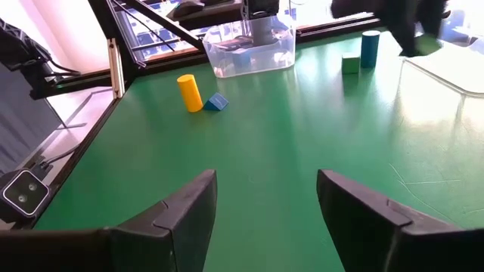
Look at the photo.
- In the left-right direction, how far is the yellow cylinder from the fingers?
- 114 millimetres left
- In the left-right direction, how far is the green block at [350, 59] from the fingers?
- 181 millimetres right
- Moving forward 700 millimetres along where it's aimed, does the hand stay short of the green block at [350, 59]?
- No
- What's the approach distance from the fingertips to the yellow cylinder?
- 330 millimetres
- Vertical misalignment, gripper frame, to the green block at [350, 59]: how much and which way?
- 30 millimetres up
